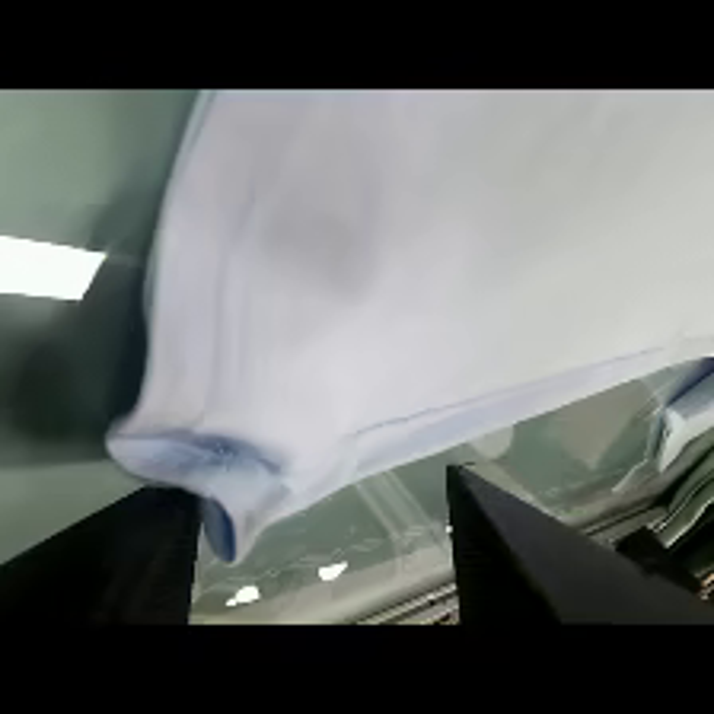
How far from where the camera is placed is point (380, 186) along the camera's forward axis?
0.137m

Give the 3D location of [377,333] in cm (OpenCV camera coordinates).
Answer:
(1.0, -0.8, 17.5)

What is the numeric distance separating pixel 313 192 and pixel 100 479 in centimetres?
7.3

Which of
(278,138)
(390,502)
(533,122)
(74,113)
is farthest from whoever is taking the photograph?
(390,502)

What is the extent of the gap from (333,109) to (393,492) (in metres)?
0.160

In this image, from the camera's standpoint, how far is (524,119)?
0.147 meters

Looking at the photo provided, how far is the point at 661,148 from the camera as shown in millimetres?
186

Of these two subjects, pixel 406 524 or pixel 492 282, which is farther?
pixel 406 524

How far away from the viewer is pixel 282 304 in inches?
5.77

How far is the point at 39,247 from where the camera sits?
0.106 m

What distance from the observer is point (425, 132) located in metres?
0.133

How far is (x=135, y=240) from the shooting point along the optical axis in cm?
11.5

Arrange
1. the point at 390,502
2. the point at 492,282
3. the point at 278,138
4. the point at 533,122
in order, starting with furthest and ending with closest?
1. the point at 390,502
2. the point at 492,282
3. the point at 533,122
4. the point at 278,138

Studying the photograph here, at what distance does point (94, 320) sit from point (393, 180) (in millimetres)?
58

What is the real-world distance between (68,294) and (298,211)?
0.040 m

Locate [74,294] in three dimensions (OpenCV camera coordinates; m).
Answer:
(-0.039, -0.011, 0.116)

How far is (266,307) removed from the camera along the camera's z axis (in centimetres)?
14.5

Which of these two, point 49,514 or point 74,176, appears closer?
point 74,176

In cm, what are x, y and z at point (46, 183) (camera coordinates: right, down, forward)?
(-3.7, -2.4, 9.9)

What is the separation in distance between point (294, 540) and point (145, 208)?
0.149 m

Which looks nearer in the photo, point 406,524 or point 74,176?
point 74,176

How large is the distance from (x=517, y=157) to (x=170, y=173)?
7.7cm

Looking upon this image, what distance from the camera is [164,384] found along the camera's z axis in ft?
0.471
